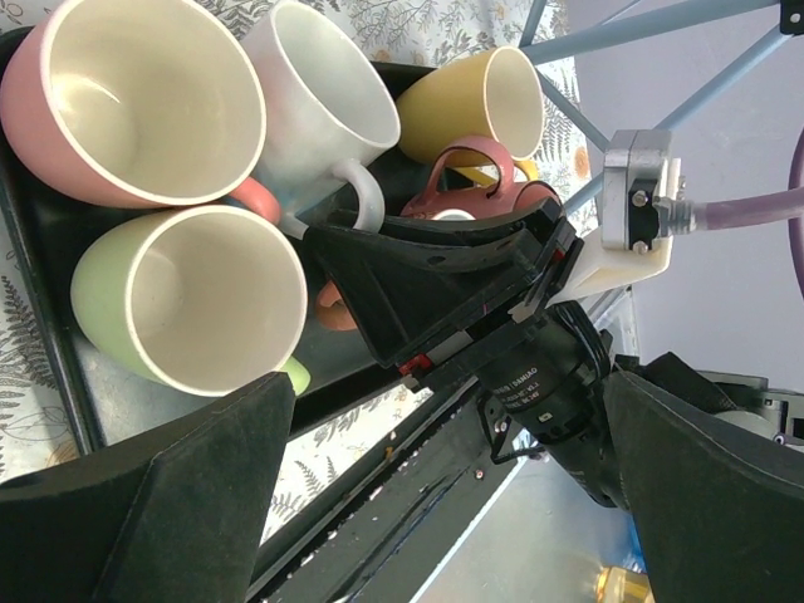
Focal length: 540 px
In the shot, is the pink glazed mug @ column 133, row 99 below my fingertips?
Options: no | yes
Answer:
no
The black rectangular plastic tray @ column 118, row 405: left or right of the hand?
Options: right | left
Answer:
left
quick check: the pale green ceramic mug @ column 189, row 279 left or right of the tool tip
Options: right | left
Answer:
left
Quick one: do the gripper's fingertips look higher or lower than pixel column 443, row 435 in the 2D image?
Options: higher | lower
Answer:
higher
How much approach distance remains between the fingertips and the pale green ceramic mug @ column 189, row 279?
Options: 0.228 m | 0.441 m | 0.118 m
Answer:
0.118 m
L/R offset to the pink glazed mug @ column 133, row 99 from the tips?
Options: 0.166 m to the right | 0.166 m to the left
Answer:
0.166 m to the left
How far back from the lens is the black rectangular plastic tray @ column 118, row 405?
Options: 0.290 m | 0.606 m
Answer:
0.290 m
